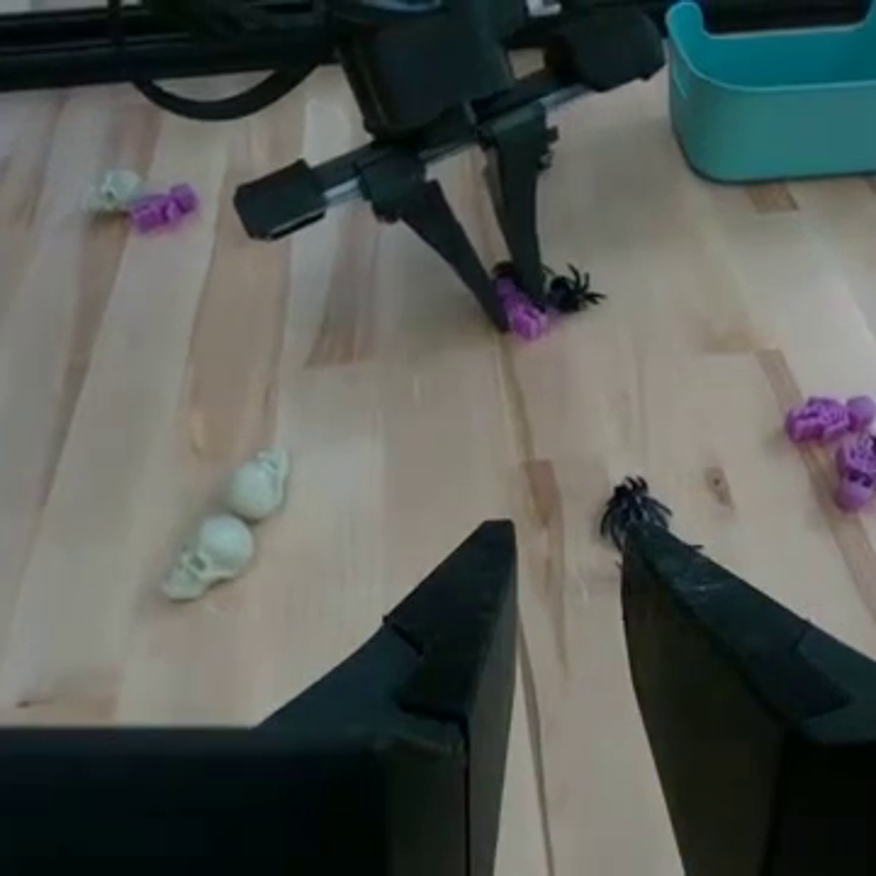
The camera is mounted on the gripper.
From the wrist camera view, how far is the black spider at [633, 507] from the fingertips (centimeters)? Digits only.
Answer: 18.8
